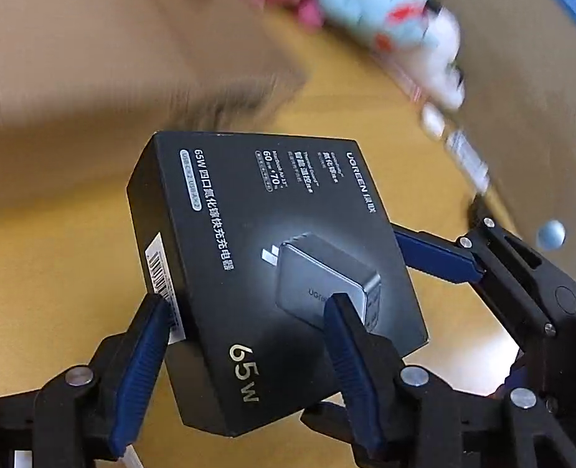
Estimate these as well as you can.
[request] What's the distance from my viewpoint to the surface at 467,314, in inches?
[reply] It's 15 in away.
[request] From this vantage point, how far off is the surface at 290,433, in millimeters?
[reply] I'd estimate 209 mm.
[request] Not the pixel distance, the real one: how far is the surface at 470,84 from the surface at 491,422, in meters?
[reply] About 0.69 m.
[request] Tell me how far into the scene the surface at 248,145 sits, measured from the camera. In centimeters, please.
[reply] Looks like 14 cm.
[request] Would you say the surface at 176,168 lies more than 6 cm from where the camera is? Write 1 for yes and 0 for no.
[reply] 1
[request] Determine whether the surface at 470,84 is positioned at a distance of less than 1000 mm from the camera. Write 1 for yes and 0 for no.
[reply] 1
